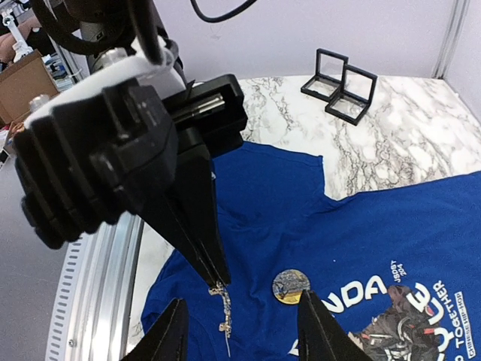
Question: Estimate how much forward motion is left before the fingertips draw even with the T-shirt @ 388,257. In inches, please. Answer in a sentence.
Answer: Ignoring sideways offset, the T-shirt @ 388,257 is ahead of the fingertips along the gripper's axis by 5.7 inches.

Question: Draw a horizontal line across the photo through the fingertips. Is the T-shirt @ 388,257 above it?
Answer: Yes.

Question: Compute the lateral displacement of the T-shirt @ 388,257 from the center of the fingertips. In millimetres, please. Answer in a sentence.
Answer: Compared with the fingertips, the T-shirt @ 388,257 sits off to the side by 194 millimetres to the right.

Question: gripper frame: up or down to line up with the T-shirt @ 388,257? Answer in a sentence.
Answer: For pointing at the T-shirt @ 388,257, the required vertical shift in the gripper frame is down.

